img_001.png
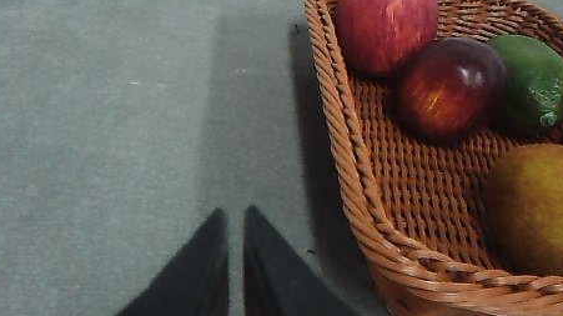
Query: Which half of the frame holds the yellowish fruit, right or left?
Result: Right
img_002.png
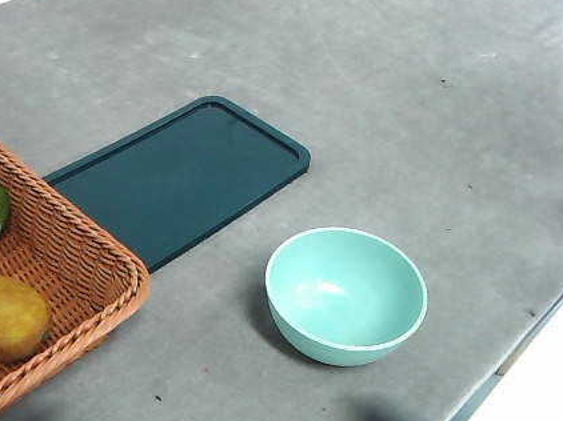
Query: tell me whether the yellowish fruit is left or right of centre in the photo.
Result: Left
